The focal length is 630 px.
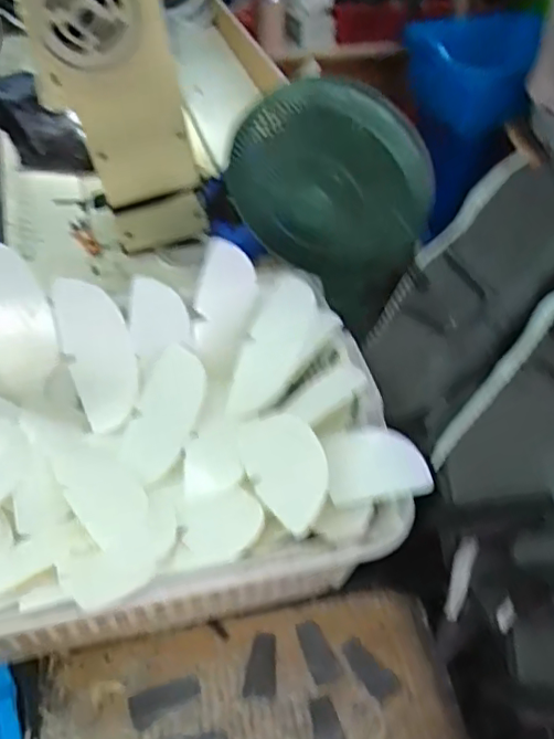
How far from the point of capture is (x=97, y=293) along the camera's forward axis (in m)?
0.653

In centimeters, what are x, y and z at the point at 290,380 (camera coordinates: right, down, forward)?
(1.4, 1.1, 63.1)

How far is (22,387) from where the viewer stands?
2.211 ft

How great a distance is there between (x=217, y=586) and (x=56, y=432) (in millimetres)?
293

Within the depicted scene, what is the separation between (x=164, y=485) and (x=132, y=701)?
0.187m

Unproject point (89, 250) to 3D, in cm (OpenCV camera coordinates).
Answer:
(-28.9, -18.4, 98.2)

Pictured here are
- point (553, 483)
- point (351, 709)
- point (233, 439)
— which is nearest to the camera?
point (553, 483)

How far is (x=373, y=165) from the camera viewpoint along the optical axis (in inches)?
26.79

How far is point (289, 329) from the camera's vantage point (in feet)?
2.151

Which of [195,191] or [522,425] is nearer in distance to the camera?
[522,425]

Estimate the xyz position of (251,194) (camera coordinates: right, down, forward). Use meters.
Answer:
(-0.029, -0.198, 0.721)

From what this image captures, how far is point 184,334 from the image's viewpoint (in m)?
0.682

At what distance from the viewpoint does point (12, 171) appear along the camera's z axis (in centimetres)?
112.8

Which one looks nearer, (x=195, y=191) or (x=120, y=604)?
(x=120, y=604)

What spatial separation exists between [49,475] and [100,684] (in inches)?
7.92

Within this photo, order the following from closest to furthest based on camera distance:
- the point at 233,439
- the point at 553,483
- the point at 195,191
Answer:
1. the point at 553,483
2. the point at 233,439
3. the point at 195,191

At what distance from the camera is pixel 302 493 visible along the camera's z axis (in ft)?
2.055

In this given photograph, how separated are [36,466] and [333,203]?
1.379ft

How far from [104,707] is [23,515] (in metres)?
0.184

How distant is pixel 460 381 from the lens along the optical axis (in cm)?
56.1

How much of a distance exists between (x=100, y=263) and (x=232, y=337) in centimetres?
37.9

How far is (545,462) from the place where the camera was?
17.24 inches

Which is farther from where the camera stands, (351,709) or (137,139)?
(137,139)
